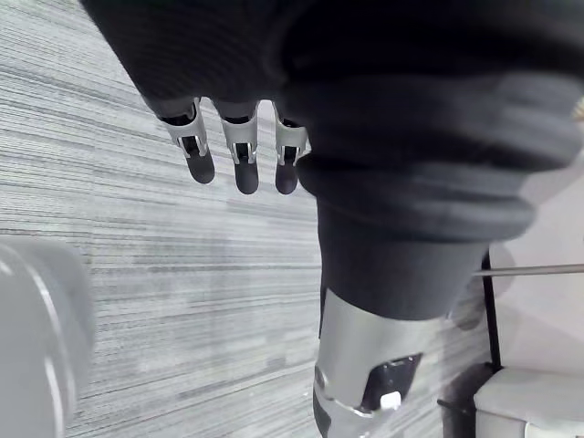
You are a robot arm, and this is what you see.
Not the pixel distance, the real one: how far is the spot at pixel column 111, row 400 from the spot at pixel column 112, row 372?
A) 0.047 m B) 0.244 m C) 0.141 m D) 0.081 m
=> A) 0.047 m
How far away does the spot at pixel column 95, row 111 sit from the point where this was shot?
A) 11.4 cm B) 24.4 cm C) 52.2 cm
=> C) 52.2 cm
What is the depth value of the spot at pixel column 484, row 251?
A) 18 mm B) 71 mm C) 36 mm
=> B) 71 mm
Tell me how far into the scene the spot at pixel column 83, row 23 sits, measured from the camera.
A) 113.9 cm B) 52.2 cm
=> B) 52.2 cm
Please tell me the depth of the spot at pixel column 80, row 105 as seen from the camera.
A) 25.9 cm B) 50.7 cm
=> B) 50.7 cm
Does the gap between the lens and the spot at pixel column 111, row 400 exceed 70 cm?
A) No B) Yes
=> A) No
